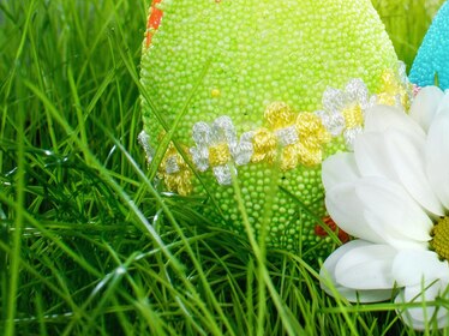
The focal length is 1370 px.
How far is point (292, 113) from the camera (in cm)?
33.3
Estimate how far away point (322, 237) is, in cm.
34.2
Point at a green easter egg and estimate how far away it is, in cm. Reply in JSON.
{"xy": [259, 70], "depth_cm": 33.1}
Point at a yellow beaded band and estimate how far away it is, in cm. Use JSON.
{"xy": [275, 135], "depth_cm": 33.1}
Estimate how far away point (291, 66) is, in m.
0.332
